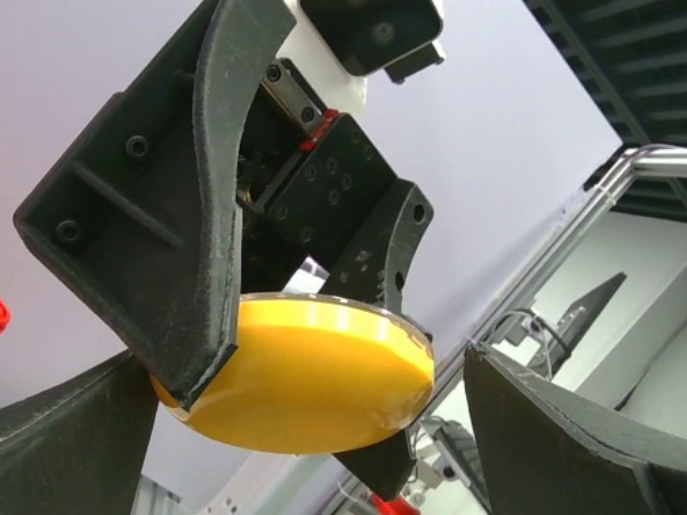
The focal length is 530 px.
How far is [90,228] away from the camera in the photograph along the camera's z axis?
0.145 meters

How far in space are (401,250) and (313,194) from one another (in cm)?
4.1

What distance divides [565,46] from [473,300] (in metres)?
2.530

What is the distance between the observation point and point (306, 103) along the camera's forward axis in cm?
19.6

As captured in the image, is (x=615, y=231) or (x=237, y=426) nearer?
(x=237, y=426)

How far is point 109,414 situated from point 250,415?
31 millimetres

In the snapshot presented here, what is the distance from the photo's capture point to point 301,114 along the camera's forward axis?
0.646 ft

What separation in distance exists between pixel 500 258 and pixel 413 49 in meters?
0.715

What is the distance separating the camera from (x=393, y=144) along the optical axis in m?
0.784

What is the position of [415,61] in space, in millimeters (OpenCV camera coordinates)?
(28, -77, 213)

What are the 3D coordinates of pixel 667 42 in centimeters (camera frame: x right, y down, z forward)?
(150.0, -99.3, 252.5)

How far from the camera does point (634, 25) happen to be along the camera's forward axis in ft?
8.461

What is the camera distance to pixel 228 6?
0.479 ft

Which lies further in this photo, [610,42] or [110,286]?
[610,42]

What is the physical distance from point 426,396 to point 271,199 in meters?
0.095

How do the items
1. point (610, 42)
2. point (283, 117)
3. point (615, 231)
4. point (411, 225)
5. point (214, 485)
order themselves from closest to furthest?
point (283, 117) → point (411, 225) → point (214, 485) → point (610, 42) → point (615, 231)

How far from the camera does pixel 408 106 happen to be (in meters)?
0.781

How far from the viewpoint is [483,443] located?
0.128 metres

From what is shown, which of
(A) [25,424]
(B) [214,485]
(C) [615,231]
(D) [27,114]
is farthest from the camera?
(C) [615,231]

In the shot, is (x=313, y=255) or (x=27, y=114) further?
(x=27, y=114)

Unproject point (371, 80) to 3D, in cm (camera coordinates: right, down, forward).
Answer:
(4.0, -24.8, 76.2)

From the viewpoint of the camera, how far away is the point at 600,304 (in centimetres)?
79.6

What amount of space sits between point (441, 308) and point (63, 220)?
0.761m
